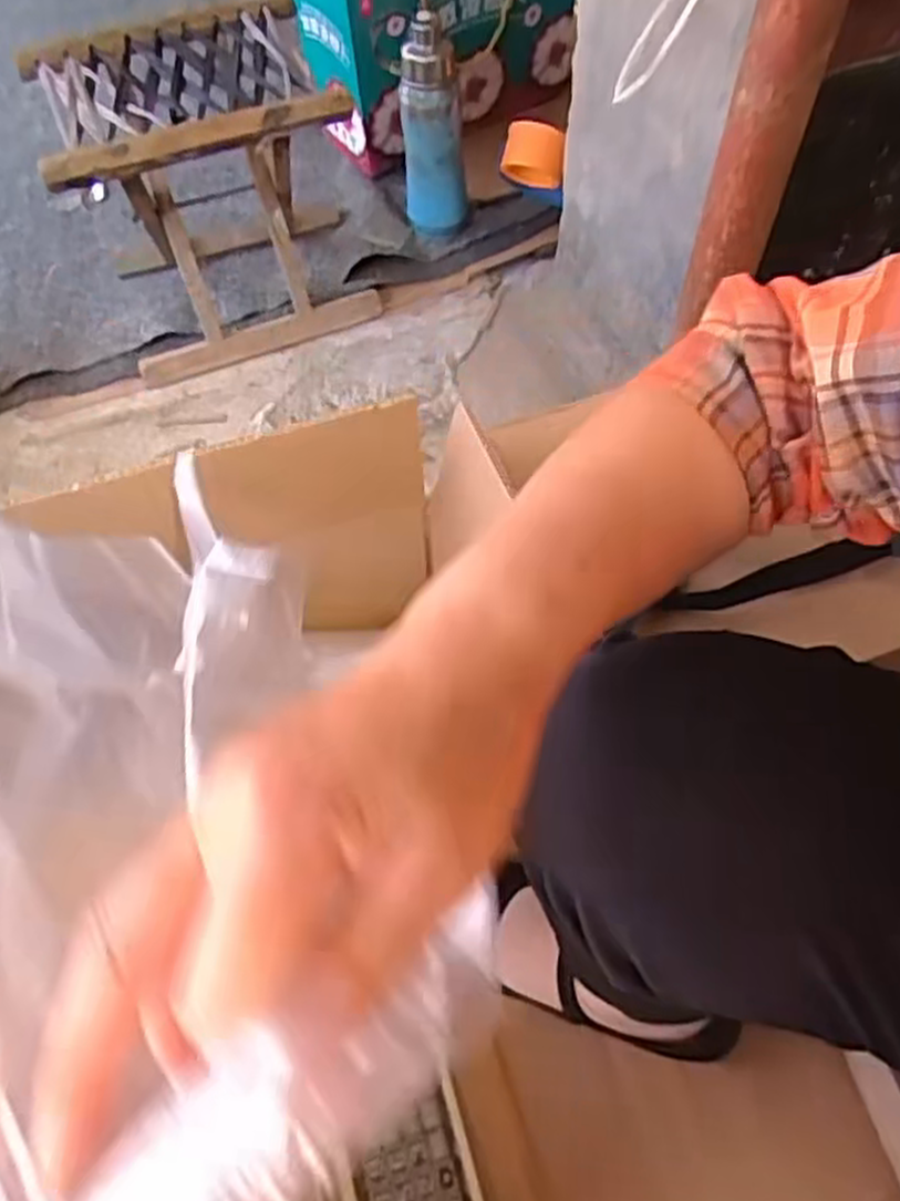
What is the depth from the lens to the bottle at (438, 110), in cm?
100.7
